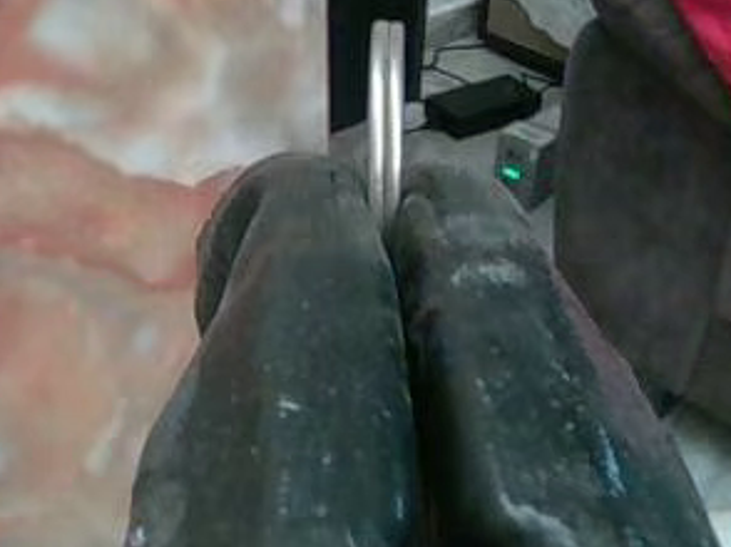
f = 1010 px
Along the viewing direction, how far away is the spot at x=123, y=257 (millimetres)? 340 millimetres
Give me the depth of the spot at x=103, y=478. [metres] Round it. 0.39 metres
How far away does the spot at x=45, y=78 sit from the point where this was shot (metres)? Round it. 0.28 metres
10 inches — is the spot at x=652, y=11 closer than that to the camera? no
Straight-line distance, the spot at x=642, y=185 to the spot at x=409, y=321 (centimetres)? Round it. 86 centimetres
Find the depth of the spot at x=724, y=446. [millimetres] 1032 millimetres
